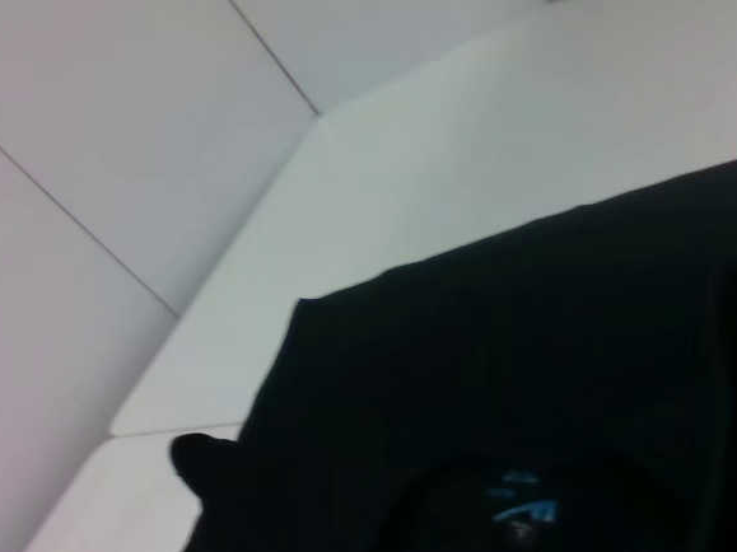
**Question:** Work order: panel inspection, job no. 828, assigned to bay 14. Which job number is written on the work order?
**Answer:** 828

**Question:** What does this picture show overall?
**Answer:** A blurry, tilted view of a large dark, fabric-like shape in front of pale panelled surfaces.

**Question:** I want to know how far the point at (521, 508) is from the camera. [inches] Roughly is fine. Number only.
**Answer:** 16

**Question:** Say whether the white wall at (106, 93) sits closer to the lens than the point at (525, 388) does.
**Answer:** no

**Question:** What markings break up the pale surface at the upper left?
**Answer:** Thin dark straight lines

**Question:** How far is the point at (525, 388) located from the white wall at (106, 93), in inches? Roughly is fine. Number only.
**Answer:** 28

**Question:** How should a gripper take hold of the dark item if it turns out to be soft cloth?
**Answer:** Pinch a loose fold or edge gently and lift slowly so it doesn't snag.

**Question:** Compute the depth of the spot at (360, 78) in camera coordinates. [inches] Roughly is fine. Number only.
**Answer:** 43

